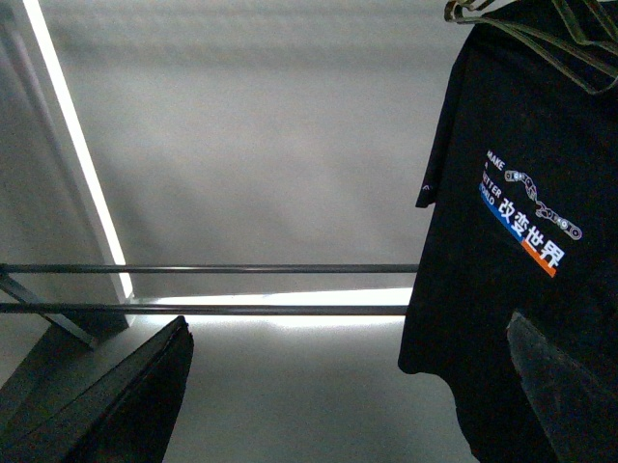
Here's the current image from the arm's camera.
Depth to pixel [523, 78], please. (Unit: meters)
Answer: 0.496m
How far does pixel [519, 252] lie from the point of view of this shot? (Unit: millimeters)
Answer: 568mm
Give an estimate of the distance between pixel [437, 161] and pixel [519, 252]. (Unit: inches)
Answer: 8.5in
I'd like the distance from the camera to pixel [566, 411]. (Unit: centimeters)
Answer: 7.5cm
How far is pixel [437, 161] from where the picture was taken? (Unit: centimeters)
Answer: 69.2cm
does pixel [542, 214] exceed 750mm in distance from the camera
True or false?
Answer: False
